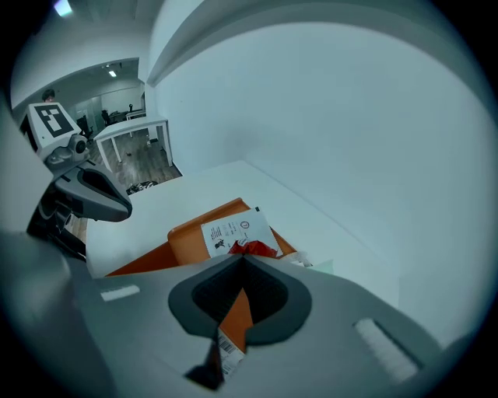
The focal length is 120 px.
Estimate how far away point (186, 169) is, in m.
1.25
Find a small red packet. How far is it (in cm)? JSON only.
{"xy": [250, 249], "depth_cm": 11.3}
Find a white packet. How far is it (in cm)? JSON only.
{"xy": [231, 232], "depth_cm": 16.0}
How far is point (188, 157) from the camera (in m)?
1.07
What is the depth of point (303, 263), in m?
0.13
